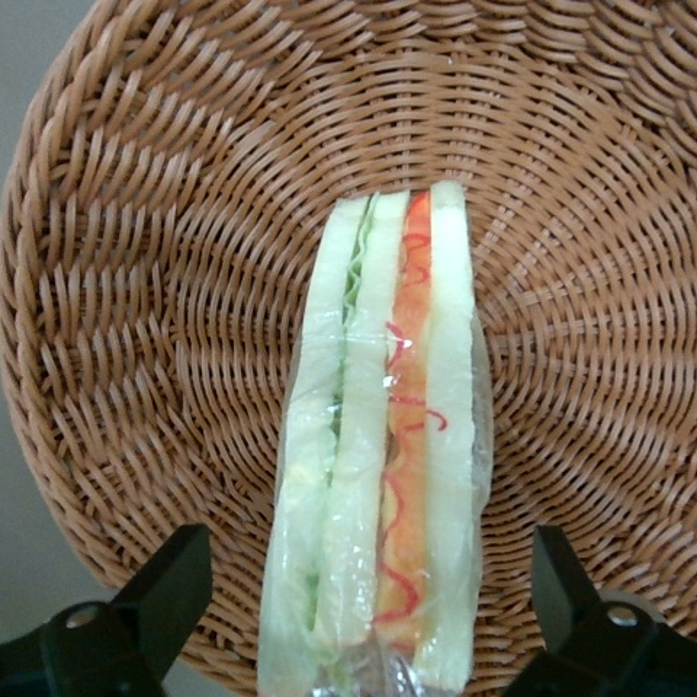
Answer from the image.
Q: Based on the wrist camera image, which vertical direction must the end effector shift to point directly at the basket weave @ (646,291)?

up

What's the forward offset of the basket weave @ (646,291) from the fingertips along the tool axis?

5.4 centimetres

gripper to the basket weave @ (646,291): go left or go right?

right

